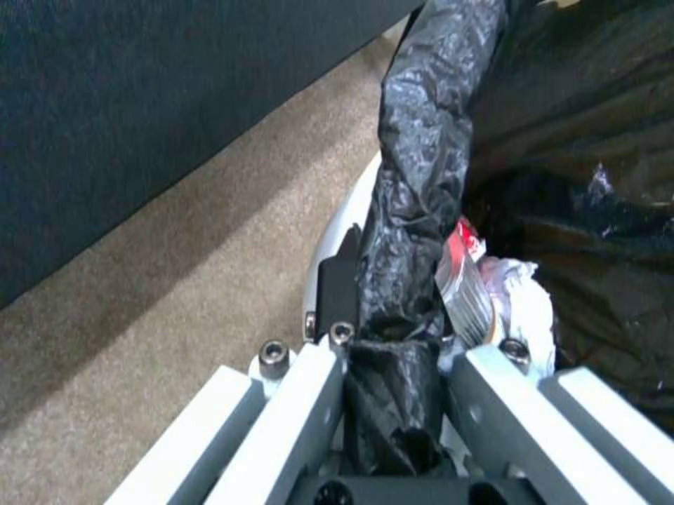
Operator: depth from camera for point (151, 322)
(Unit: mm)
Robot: Roughly 408 mm
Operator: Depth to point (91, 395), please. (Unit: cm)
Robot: Roughly 36.6 cm
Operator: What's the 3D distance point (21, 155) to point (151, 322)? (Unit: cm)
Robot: Roughly 27.4 cm
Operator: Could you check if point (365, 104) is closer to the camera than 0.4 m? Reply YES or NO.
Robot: NO
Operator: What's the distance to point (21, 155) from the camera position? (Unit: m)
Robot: Roughly 0.163 m
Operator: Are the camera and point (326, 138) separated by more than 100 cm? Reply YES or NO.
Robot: NO
